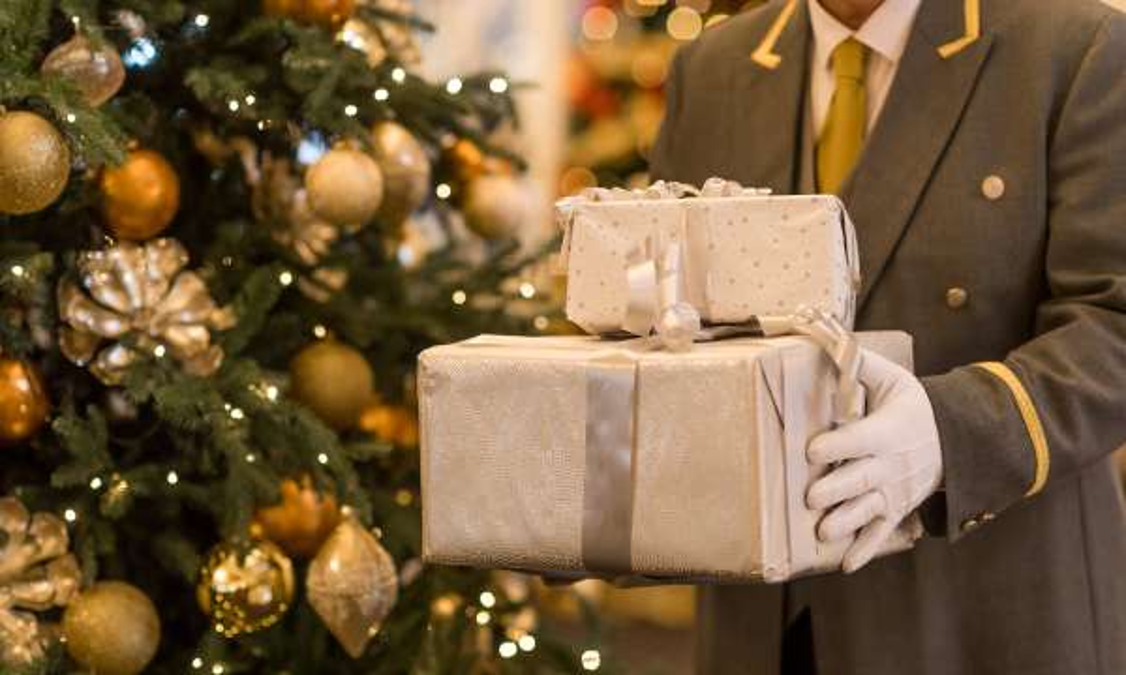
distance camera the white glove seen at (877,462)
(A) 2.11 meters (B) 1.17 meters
A
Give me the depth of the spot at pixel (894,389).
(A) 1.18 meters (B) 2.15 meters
B
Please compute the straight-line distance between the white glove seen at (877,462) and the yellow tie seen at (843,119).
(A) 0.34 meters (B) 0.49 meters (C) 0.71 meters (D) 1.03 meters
B
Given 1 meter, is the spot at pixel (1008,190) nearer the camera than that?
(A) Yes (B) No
B
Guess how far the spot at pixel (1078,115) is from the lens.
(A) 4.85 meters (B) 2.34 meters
B
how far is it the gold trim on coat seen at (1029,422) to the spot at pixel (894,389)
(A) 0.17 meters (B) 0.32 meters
A
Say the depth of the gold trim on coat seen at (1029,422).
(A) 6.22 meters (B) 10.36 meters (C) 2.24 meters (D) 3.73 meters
C
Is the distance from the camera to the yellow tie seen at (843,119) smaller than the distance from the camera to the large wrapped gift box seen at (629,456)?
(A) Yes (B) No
B
